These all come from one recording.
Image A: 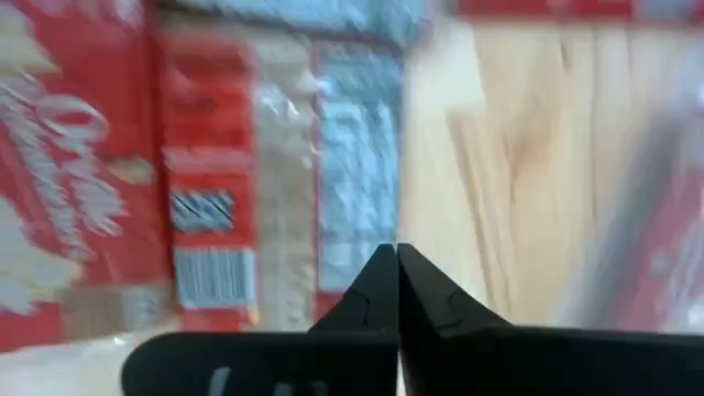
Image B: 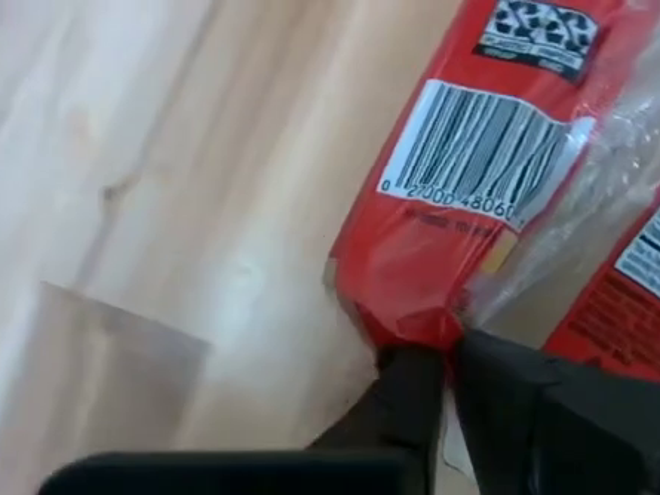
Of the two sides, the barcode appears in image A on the left.
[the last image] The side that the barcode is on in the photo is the right.
